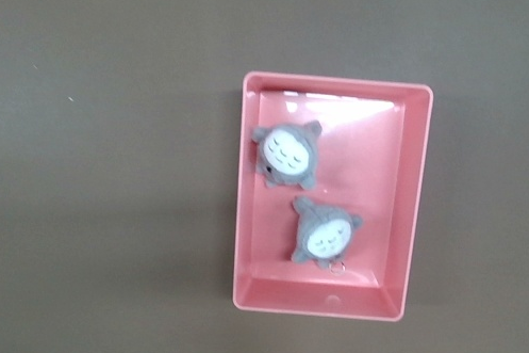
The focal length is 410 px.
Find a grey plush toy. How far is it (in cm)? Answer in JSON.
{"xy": [287, 145], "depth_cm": 56.0}
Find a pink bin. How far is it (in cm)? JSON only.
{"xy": [375, 123], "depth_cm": 62.2}
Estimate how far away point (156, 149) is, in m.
0.638
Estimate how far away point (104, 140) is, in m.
0.637
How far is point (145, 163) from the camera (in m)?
0.643
